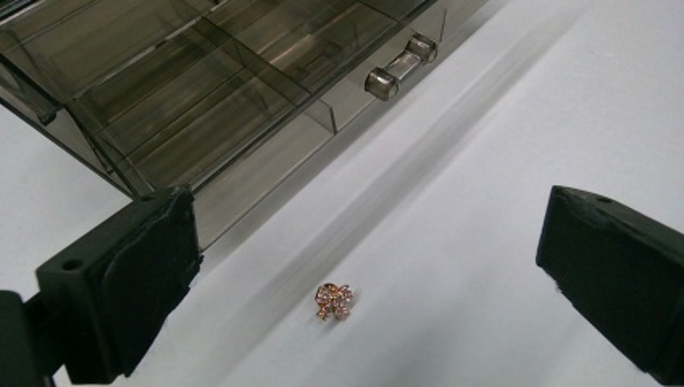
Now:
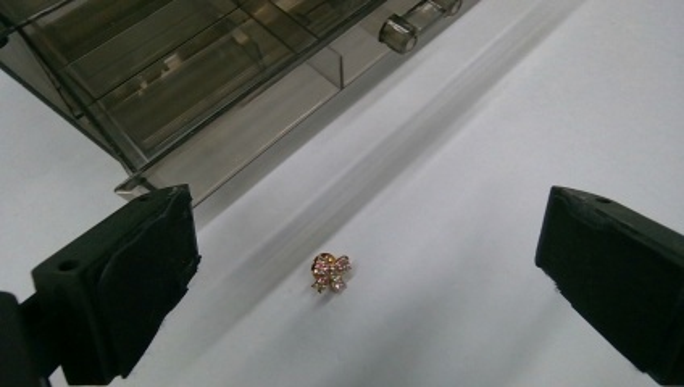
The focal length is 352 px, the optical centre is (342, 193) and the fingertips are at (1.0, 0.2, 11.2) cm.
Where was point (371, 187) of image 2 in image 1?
[370, 220]
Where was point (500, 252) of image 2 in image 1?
[495, 274]
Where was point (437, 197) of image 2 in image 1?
[432, 225]
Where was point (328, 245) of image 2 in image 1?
[332, 275]
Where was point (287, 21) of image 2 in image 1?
[284, 79]
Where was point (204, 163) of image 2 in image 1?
[218, 205]
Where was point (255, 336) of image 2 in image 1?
[267, 363]
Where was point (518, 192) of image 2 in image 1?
[509, 217]
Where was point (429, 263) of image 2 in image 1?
[428, 288]
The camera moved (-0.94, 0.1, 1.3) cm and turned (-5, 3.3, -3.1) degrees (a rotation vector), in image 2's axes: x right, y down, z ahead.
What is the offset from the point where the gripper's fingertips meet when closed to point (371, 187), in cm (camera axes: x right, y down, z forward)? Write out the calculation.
Same point in image 1: (370, 220)
Lens distortion: small
Corrected for the turn = (370, 220) rotated by (5, -3.3, 3.1) degrees = (349, 190)
Parallax in x = 349 − 371 = -22 px
Pixels from centre = 349 − 342 = 7 px
Depth = (focal length × move right − pixels from centre × move ahead) / parallax = (352 × (-0.94) − 7 × 1.3) / (-22) = (-330.88 − 9.1) / (-22) = -339.98 / (-22) = 15.5 cm
Right of the camera = (x − centre x) × depth / focal length = (371 − 342) × 15.5 / 352 = 1.3 cm
Down from the camera = (y − centre y) × depth / focal length = (187 − 193) × 15.5 / 352 = -0.3 cm
Offset = (right, down, depth) − fingertips = (1.3, -0.3, 15.5) − (1.0, 0.2, 11.2) = (0.3, -0.5, 4.3) cm
Between the fingers? no
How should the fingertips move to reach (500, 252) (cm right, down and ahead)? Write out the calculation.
Same point in image 1: (495, 274)
Lens distortion: small
Corrected for the turn = (495, 274) rotated by (5, -3.3, 3.1) degrees = (466, 248)
Parallax in x = 466 − 500 = -34 px
Pixels from centre = 466 − 342 = 124 px
Depth = (focal length × move right − pixels from centre × move ahead) / parallax = (352 × (-0.94) − 124 × 1.3) / (-34) = (-330.88 − 161.2) / (-34) = -492.08 / (-34) = 14.5 cm
Right of the camera = (x − centre x) × depth / focal length = (500 − 342) × 14.5 / 352 = 6.5 cm
Down from the camera = (y − centre y) × depth / focal length = (252 − 193) × 14.5 / 352 = 2.4 cm
Offset = (right, down, depth) − fingertips = (6.5, 2.4, 14.5) − (1.0, 0.2, 11.2) = (5.5, 2.2, 3.3) cm
Between the fingers? no
